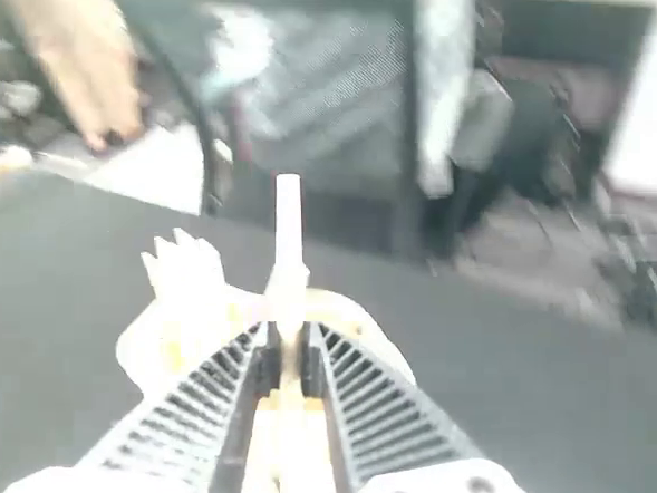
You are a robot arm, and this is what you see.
From where this photo was taken, how far away is point column 582, row 349? Tell me briefly. -> Approximately 42.4 cm.
I want the one farther from the camera, point column 173, row 460 or point column 249, row 280. Tell me briefly. -> My answer is point column 249, row 280.
If I'm looking through this camera, how far away is point column 131, row 224? Tell me briefly. -> I'd estimate 58.0 cm.
Checking: how far is point column 582, row 349 from point column 66, row 146? Tell me briefly. -> The distance is about 258.4 cm.
What distance separates point column 97, row 321 from the camera? Tell me briefly. -> Its depth is about 48.5 cm.
depth from camera for point column 66, row 146
Tell me briefly. -> I'd estimate 245.6 cm.
